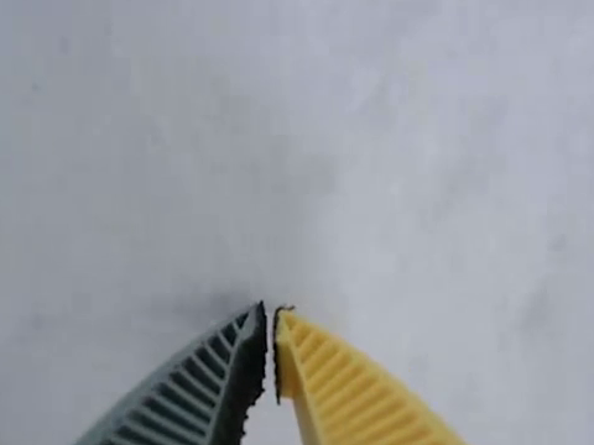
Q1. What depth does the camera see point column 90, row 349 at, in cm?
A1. 13.2 cm

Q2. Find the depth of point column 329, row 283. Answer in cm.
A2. 13.3 cm

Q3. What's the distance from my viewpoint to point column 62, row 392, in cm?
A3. 13.2 cm

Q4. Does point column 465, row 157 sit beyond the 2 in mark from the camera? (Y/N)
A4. Y

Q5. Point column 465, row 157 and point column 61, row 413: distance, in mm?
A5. 114 mm

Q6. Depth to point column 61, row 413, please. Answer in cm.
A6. 13.2 cm

